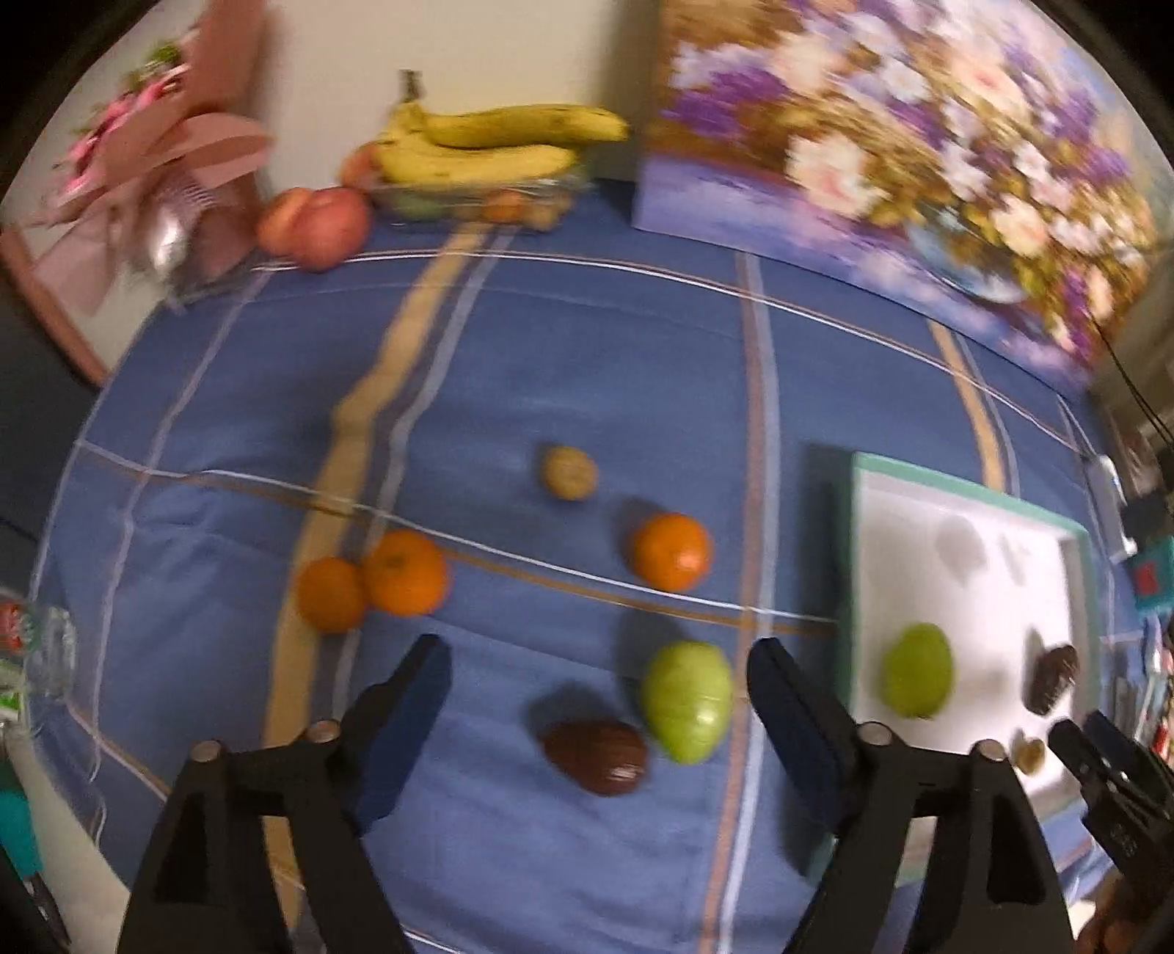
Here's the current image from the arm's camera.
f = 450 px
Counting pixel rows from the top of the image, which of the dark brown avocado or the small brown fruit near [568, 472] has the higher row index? the dark brown avocado
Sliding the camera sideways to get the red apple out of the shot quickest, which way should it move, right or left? right
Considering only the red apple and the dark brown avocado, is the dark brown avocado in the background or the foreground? the foreground
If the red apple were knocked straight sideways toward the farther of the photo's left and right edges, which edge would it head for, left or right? right
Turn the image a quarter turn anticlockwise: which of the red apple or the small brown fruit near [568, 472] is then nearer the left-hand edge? the red apple
